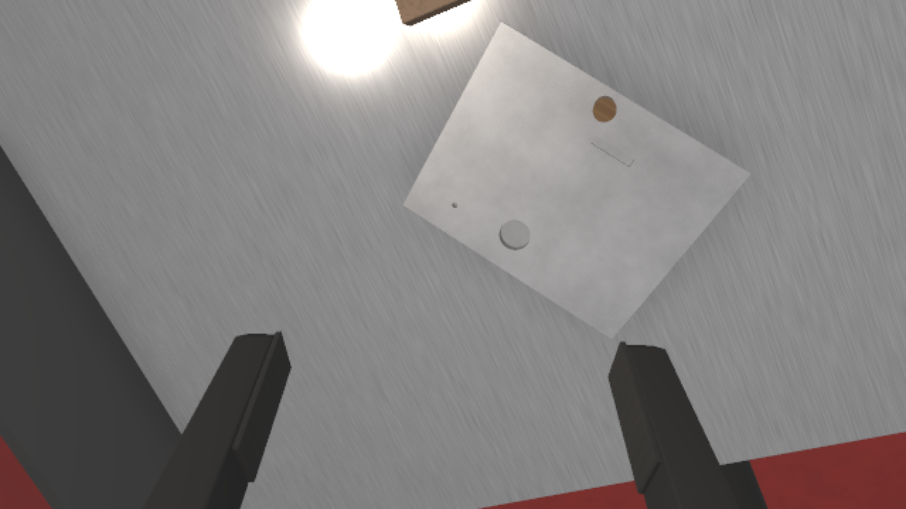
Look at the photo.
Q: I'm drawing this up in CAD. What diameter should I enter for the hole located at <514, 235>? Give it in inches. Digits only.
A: 1.0
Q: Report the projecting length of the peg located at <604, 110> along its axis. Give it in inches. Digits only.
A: 2.4
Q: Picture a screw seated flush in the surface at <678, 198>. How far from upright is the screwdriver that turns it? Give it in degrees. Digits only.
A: 0
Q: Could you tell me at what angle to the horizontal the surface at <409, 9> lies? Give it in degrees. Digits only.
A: 1
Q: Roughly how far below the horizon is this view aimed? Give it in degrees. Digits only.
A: 66
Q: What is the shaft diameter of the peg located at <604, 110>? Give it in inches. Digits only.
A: 0.6
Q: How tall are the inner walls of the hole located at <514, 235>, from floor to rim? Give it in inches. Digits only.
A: 0.3
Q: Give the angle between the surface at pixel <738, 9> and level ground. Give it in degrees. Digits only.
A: 0
